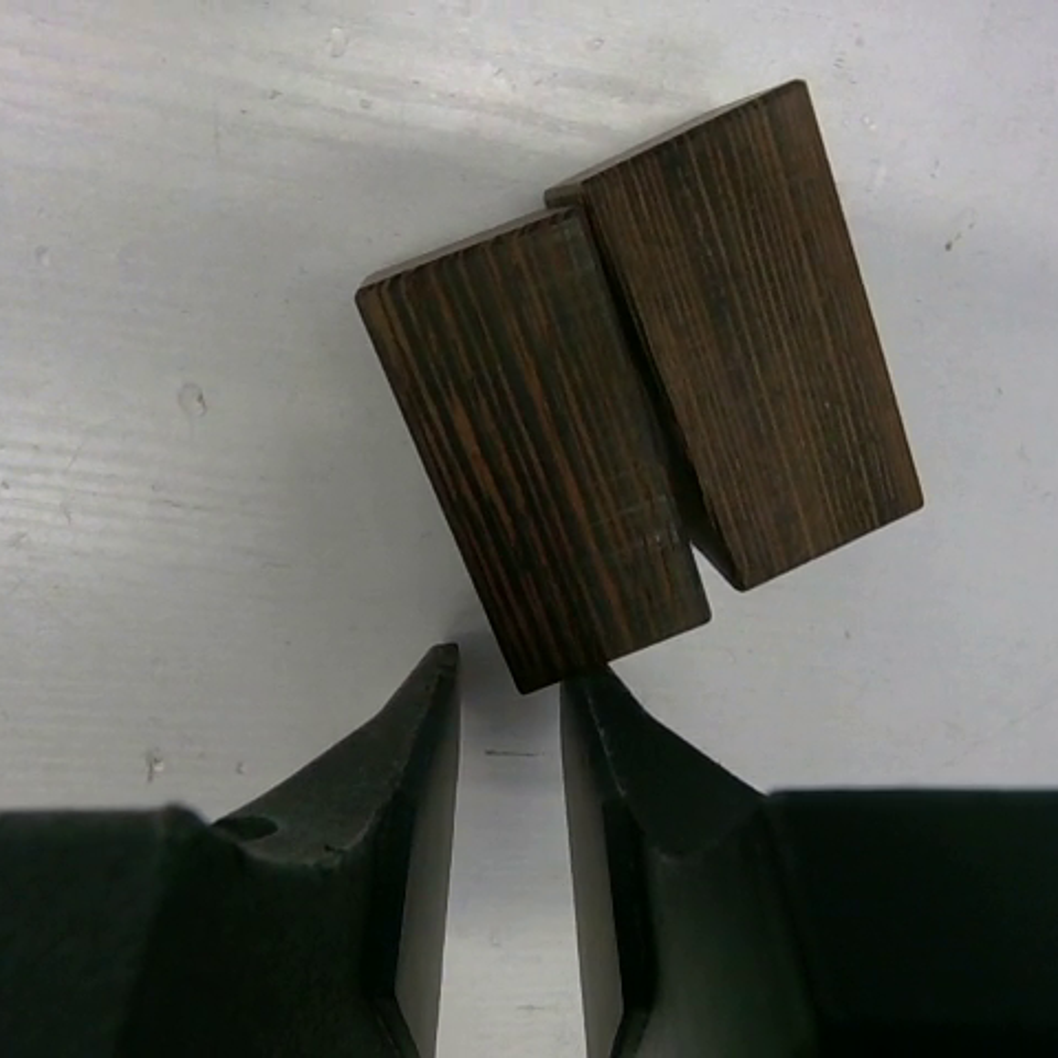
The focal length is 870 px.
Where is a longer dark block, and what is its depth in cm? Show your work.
Position in the image: (494, 331)
Endpoints: (463, 244), (622, 652)
Size in the image = sqrt((622 - 463)^2 + (652 - 244)^2) = 438 px
Physical size: about 5.7 cm
Distance from the camera = focal length * physical size / size in the image = 870 * 5.7 / 438 = 11.3 cm
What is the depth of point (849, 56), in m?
0.126
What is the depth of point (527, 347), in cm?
10.5
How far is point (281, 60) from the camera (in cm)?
11.6
